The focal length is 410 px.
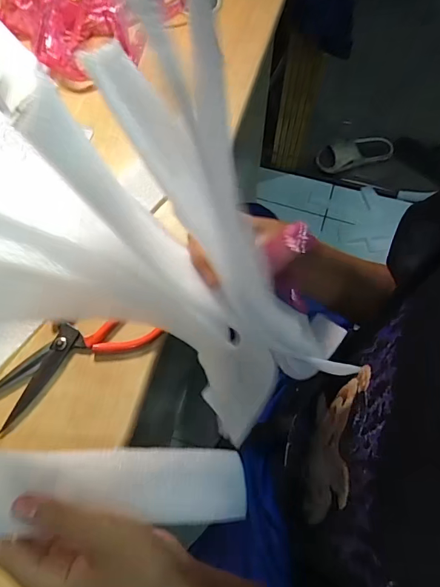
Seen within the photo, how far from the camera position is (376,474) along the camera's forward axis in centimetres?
25.7

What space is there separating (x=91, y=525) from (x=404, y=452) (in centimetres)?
20.2

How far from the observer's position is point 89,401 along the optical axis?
0.405 meters

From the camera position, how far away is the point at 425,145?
4.703ft

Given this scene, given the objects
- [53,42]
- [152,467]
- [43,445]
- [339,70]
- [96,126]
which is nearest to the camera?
[152,467]

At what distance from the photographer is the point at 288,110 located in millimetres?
1284

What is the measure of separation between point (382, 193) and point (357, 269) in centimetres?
113.2

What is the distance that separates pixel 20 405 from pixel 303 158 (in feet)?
4.179

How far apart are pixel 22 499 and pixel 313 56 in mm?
1238

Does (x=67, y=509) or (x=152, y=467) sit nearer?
(x=67, y=509)

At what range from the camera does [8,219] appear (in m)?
0.203

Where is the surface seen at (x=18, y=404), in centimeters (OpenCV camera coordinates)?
(-19.7, 10.9, 40.4)

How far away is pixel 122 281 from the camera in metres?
0.216

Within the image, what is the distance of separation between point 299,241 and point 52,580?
0.829ft

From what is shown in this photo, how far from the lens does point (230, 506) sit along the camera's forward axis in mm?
379

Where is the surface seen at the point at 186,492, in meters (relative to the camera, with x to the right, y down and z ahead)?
(-0.028, 0.169, 0.351)

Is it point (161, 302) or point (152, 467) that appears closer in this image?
point (161, 302)

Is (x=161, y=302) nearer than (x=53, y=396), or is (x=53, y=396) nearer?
(x=161, y=302)

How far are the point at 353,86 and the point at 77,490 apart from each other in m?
1.339

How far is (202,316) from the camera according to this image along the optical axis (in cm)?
24.1

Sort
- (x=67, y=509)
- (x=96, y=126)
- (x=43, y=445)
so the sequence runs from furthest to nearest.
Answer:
(x=96, y=126), (x=43, y=445), (x=67, y=509)

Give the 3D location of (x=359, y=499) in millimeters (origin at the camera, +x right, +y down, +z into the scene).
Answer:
(92, 136, 273)

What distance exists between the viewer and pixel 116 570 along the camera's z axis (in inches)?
10.13
